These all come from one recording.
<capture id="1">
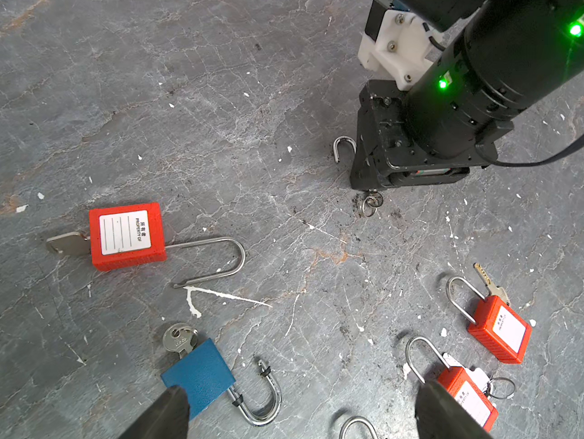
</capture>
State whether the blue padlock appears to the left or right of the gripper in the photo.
left
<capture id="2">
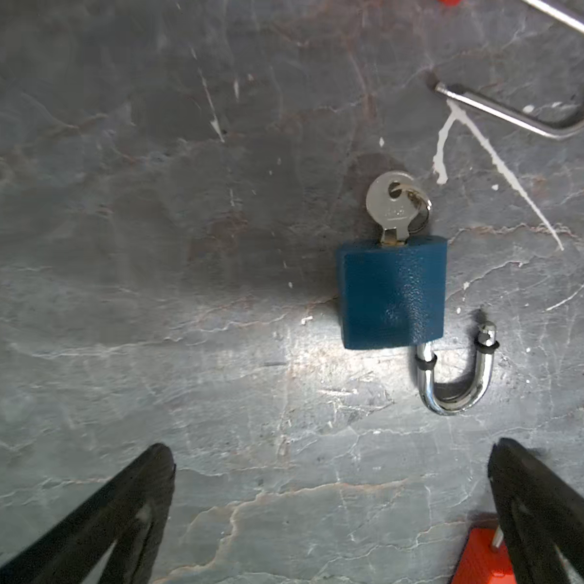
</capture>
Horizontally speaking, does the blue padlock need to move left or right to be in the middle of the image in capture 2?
left
